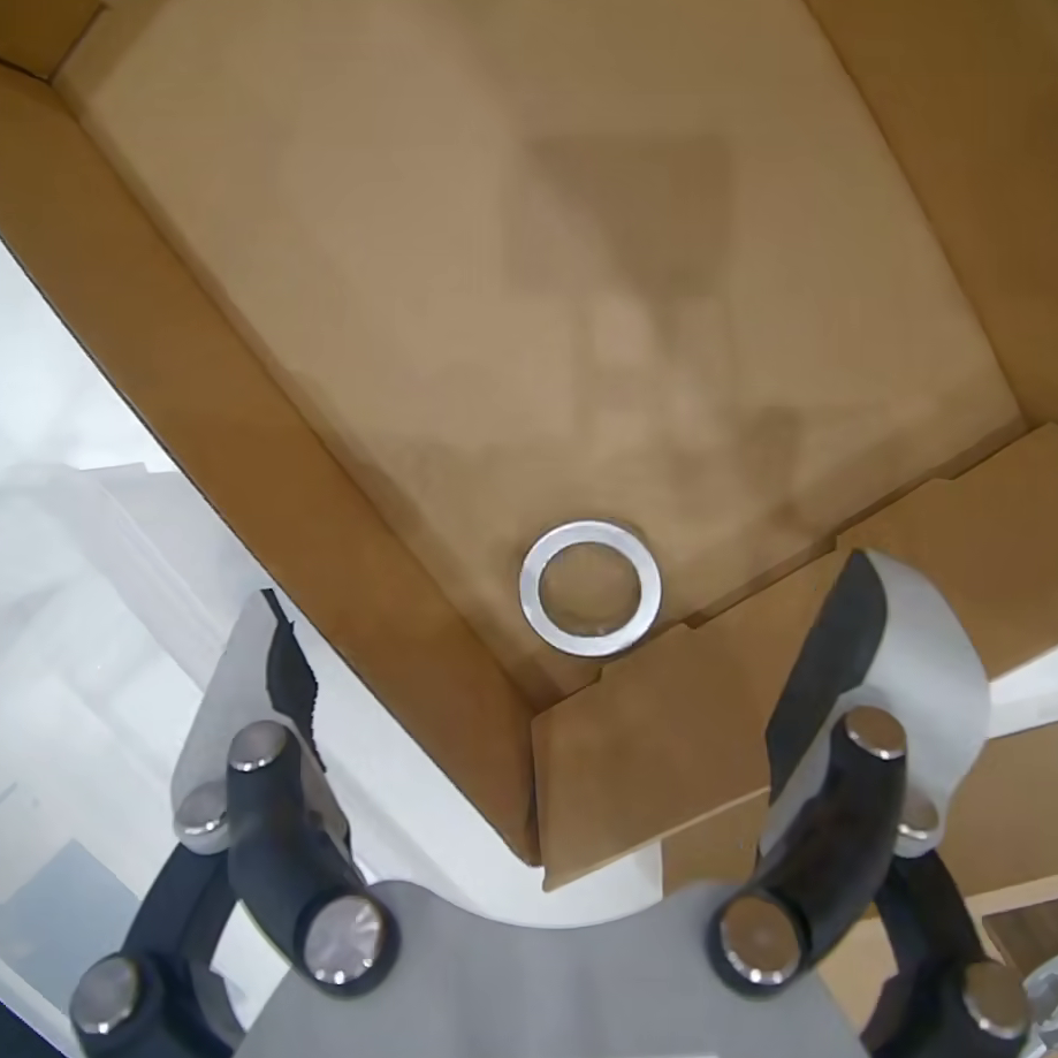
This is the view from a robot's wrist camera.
Wider than 80 millimetres? I mean the silver washer @ [602, 533]. Reply YES or NO.
NO
What depth does the camera see the silver washer @ [602, 533] at (millimeters)?
191
